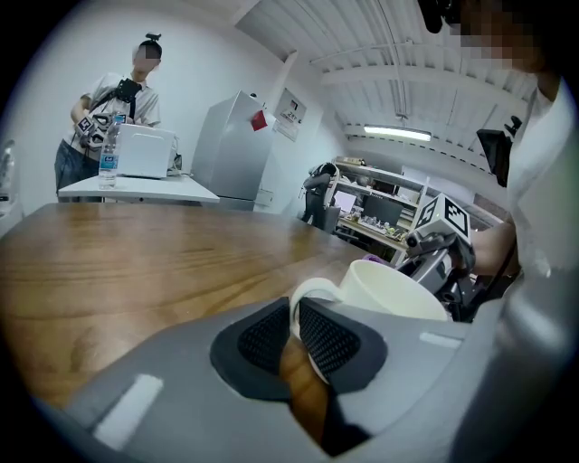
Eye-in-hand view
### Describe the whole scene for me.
Fisheye view from a gripper whose dark ribbed fingertips are at the handle of a white cup, with a brown wooden tabletop beside it. A person at the back left stands by a white table holding a bottle and a white boxy appliance, next to a grey fridge. On the right someone close by holds a device with a black-and-white marker, and shelves and another person are visible further back.

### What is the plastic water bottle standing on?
The white table

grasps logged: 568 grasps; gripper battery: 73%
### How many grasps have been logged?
568 grasps have been logged.

### Tell me: the spot at (197, 241) or the fridge seen at (226, 144), which is nearer the camera?
The spot at (197, 241)

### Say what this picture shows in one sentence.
A gripper's jaws are at the handle of a white cup by a wooden table, with people and a fridge in the room behind.

